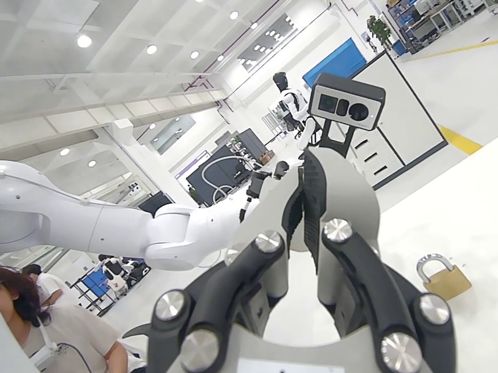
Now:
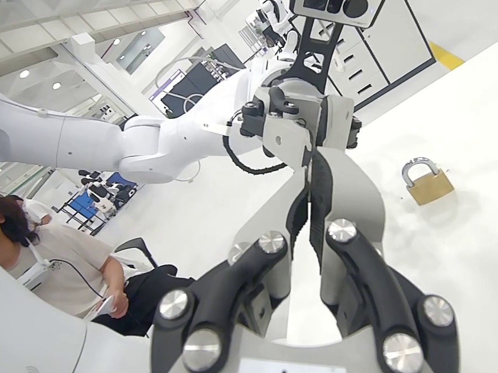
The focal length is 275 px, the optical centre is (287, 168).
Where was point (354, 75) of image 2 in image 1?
[370, 158]
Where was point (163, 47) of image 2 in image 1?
[193, 131]
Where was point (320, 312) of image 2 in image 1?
out of view
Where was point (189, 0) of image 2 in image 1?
[220, 92]
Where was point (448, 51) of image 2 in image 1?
[459, 134]
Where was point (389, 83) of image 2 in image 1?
[404, 165]
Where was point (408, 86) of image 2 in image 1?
[424, 167]
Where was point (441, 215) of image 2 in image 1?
[461, 313]
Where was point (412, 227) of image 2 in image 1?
hidden
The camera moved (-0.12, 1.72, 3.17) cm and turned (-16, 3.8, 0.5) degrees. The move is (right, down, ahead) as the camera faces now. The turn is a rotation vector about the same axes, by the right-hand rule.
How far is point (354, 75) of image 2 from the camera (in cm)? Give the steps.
Match in image 1: (370, 158)
Lens distortion: small
Corrected for the turn = (370, 158) rotated by (16, -3.8, -0.5) degrees = (354, 78)
Disparity in y = 78 − 75 = 3 px, too small to triangulate
Depth by eye ≈ 195.9 cm
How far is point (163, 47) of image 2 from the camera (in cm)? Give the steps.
Match in image 1: (193, 131)
Lens distortion: small
Corrected for the turn = (193, 131) rotated by (16, -3.8, -0.5) degrees = (162, 46)
Disparity in x = 162 − 163 = -1 px, too small to triangulate
Depth by eye ≈ 528.9 cm
